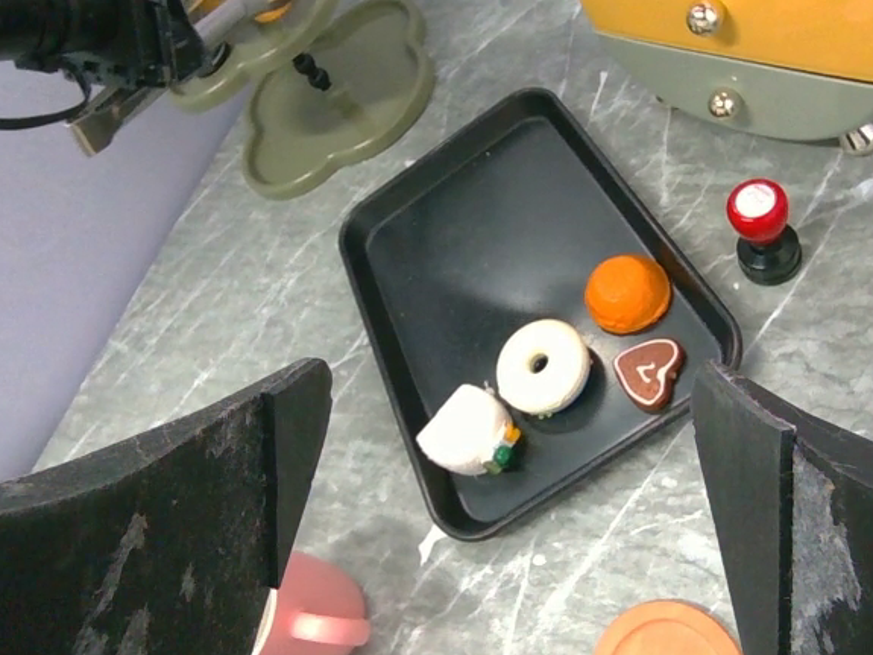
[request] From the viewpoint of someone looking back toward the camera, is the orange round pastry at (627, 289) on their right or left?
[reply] left
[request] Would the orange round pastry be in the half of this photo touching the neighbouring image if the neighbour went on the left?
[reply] no
